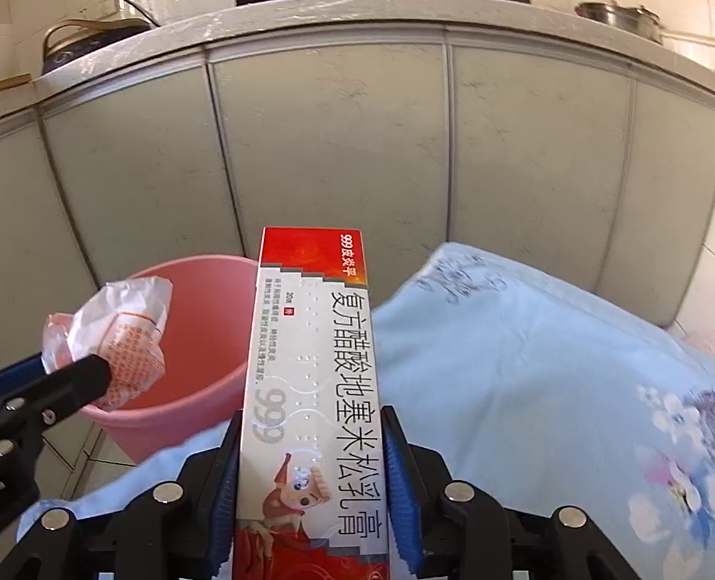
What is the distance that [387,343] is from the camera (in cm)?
28.1

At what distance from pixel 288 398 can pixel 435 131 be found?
61.4cm

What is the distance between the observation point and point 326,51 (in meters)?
0.538

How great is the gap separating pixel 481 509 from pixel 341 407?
0.049 metres

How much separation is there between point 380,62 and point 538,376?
52.6 cm

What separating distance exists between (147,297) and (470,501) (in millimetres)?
141

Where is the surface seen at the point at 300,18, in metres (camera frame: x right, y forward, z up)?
(-0.074, 0.491, 0.422)

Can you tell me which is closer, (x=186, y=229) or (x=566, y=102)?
(x=566, y=102)

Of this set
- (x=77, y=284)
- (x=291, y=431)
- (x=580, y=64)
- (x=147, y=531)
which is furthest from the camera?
(x=77, y=284)

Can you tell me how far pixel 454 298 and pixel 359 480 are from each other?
238 mm

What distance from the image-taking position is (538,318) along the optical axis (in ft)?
0.972

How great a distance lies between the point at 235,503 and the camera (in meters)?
0.084

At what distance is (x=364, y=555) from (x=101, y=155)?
778 millimetres

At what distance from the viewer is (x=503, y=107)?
590mm

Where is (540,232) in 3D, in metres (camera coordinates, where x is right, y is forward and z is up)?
(0.374, 0.727, 0.121)

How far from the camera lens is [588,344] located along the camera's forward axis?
10.65 inches

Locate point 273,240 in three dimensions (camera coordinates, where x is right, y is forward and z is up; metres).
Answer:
(-0.032, 0.147, 0.019)

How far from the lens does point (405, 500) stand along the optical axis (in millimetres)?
79

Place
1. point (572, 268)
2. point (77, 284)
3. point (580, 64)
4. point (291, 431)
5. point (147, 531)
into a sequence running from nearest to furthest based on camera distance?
point (147, 531)
point (291, 431)
point (580, 64)
point (77, 284)
point (572, 268)

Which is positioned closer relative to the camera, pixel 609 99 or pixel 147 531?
pixel 147 531

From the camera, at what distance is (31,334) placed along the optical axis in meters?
0.524

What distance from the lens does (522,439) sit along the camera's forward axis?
0.213 m
